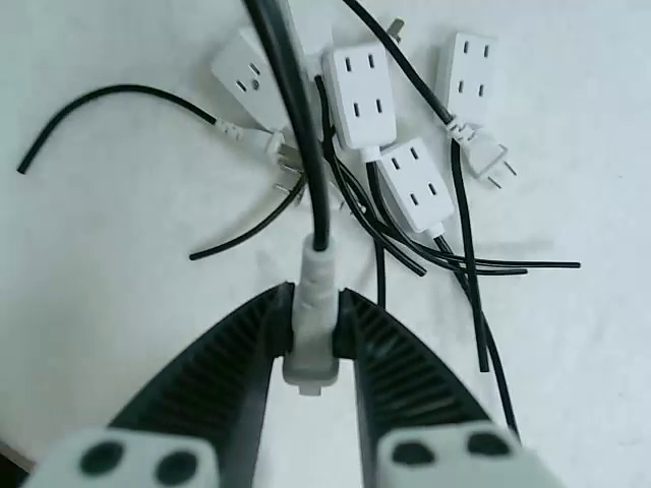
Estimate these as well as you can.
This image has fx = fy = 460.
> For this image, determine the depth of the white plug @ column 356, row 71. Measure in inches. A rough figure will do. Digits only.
10
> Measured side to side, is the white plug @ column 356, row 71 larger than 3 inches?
No.
